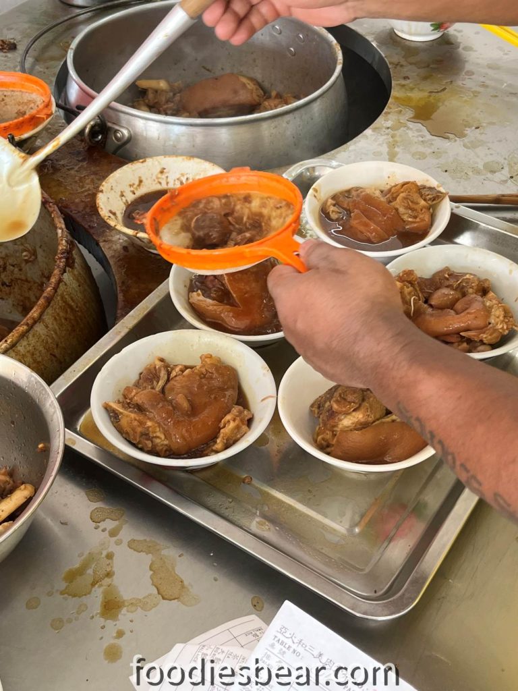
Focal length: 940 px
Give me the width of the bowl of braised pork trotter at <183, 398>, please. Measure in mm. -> 140 mm
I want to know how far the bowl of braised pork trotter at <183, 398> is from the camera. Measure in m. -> 0.704 m
